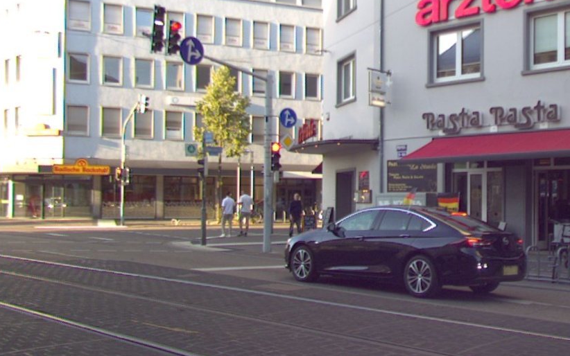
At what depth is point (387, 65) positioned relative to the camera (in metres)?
21.4

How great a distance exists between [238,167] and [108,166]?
775 centimetres

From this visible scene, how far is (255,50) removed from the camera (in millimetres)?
46634

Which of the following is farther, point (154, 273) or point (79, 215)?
point (79, 215)

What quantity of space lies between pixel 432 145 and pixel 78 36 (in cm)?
3053

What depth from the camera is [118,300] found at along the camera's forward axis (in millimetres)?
10301

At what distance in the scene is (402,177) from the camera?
20.8 m

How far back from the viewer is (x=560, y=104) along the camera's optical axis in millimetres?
16699

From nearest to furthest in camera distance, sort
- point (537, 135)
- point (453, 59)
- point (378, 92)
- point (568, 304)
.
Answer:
point (568, 304), point (537, 135), point (453, 59), point (378, 92)

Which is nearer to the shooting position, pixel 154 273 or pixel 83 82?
pixel 154 273

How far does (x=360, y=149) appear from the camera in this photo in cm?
2282

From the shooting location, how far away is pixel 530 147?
15808 millimetres

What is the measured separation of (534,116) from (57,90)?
3287 cm

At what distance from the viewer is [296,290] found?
35.5 feet

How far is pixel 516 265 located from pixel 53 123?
123 feet

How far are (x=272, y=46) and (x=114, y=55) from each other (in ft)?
32.3

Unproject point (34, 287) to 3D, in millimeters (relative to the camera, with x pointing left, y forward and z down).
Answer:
(3880, 11797, 1700)

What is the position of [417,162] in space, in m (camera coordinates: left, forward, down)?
(-3.55, 18.17, -0.41)

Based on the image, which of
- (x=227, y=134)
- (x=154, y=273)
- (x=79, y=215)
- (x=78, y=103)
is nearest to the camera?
(x=154, y=273)

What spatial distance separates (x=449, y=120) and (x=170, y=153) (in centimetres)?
2821

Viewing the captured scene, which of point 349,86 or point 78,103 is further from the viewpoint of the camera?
point 78,103

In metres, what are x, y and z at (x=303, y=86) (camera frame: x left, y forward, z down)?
(-1.38, 47.53, -6.07)

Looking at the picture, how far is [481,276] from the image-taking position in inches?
387
